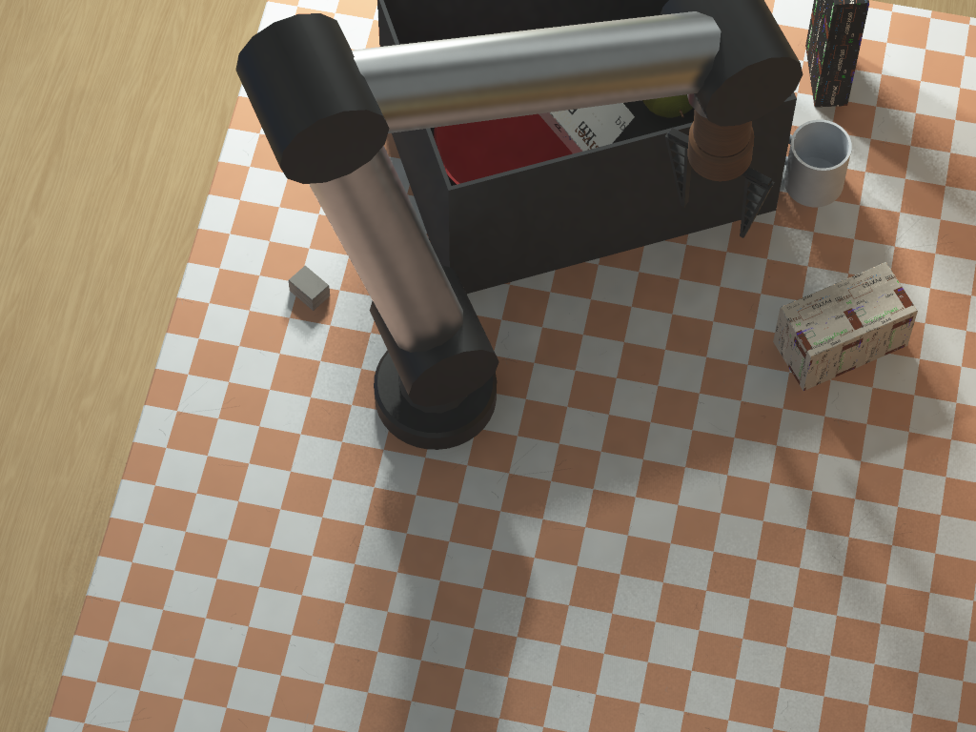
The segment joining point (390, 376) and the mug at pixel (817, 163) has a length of 0.56 metres.
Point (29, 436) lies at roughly 3.63 metres from the camera.
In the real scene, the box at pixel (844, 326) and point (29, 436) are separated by 1.30 metres, point to point.
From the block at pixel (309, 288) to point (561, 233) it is 0.28 metres.
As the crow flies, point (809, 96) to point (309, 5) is 0.59 metres.
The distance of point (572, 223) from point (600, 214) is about 0.03 metres.
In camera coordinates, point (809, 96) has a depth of 3.05 metres.
